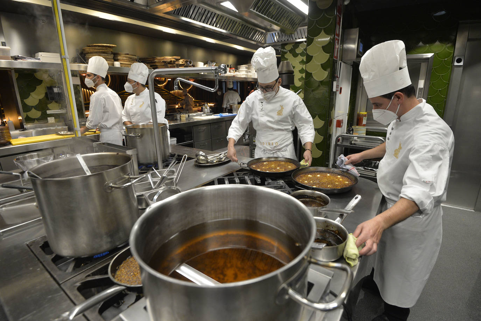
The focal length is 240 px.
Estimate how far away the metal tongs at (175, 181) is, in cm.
130.7
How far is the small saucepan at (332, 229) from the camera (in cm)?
98.3
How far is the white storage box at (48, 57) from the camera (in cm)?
304.7
